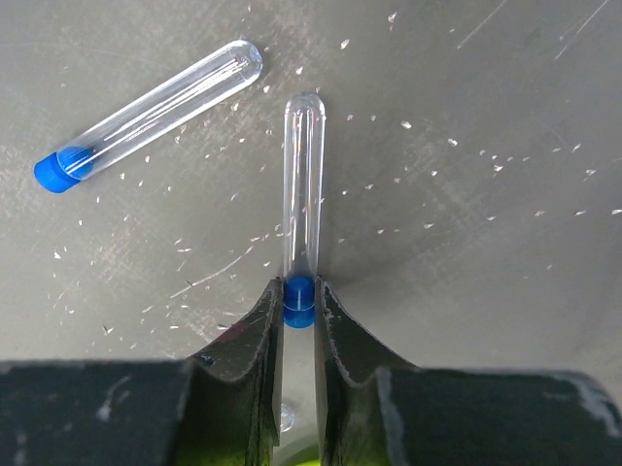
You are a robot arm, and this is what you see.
The camera sees the surface at (418, 69) at a depth of 113 millimeters.
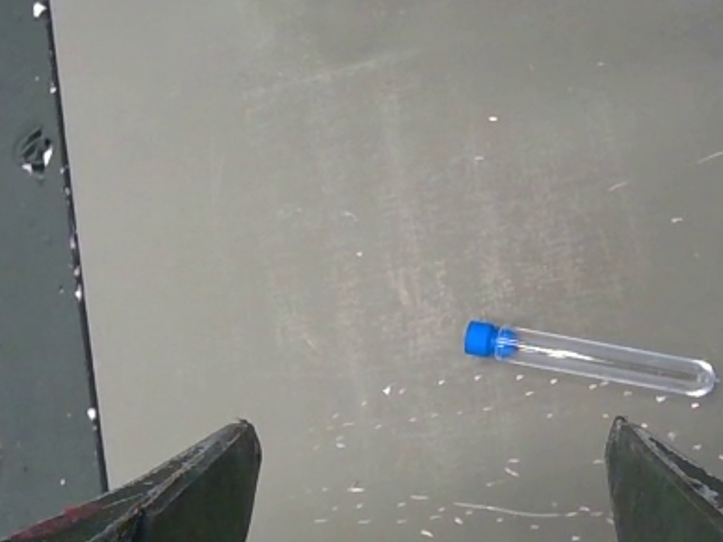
The camera sees the surface at (164, 494) at a depth of 105 millimeters.
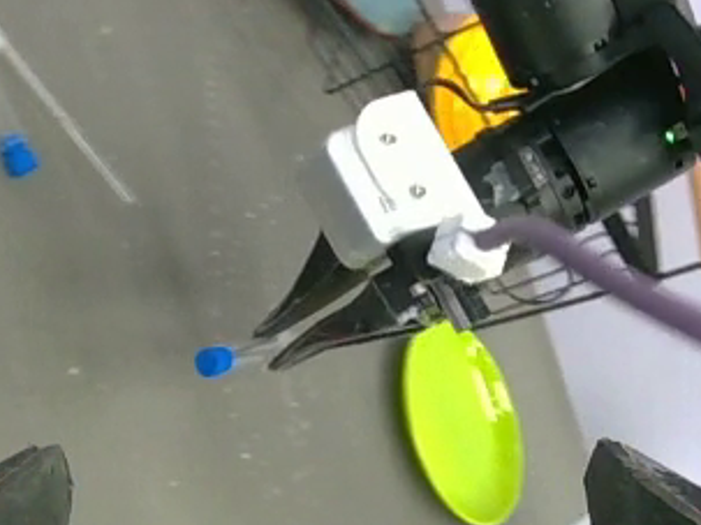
The camera sees the surface at (274, 445) at a depth of 488 millimeters.
